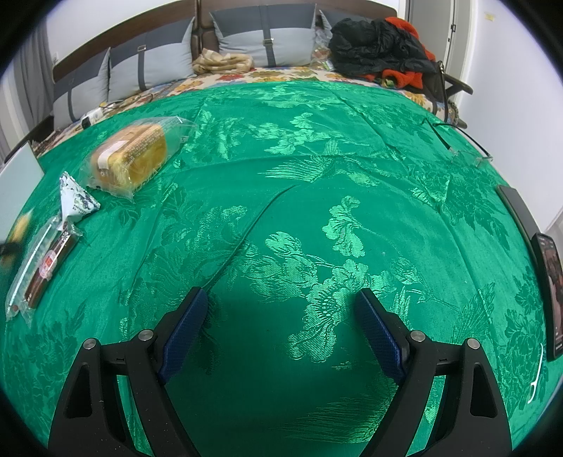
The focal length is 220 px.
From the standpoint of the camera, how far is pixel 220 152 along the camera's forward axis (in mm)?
215

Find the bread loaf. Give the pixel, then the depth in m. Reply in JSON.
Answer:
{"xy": [130, 158], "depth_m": 0.157}

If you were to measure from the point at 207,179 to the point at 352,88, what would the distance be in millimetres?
434

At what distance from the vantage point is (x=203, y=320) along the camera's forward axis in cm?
10.5

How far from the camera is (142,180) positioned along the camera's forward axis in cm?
17.9

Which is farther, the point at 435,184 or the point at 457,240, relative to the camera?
the point at 435,184

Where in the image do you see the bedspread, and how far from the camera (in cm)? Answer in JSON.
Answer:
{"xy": [352, 158], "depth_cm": 20.6}

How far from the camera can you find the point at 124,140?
6.45 inches

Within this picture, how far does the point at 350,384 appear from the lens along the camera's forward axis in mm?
89

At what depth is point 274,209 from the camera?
0.162 m

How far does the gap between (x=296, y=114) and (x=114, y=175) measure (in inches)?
9.67

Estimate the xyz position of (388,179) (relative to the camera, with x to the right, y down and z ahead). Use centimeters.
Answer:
(10.5, -5.2, 18.6)

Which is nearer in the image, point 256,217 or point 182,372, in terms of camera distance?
point 182,372

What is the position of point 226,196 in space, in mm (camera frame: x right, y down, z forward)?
(-43, -29, 171)

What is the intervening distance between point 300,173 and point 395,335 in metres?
0.153

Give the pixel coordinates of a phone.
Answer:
[551, 295]

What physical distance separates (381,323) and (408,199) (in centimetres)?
13.4

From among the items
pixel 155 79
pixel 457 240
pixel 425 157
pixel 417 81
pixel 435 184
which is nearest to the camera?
pixel 457 240

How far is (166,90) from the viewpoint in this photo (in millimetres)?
739

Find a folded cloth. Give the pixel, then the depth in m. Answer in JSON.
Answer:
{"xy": [222, 62], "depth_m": 0.802}

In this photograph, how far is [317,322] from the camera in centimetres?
11.1
